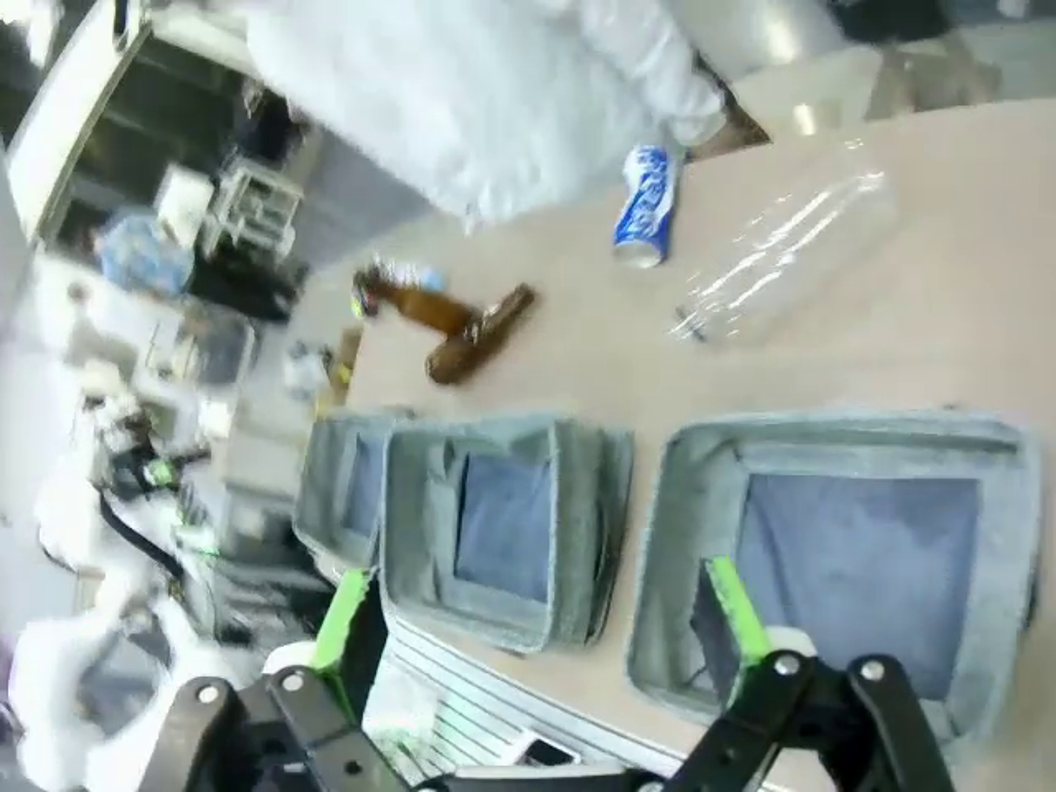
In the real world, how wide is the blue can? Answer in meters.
0.050 m
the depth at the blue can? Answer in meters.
0.605 m
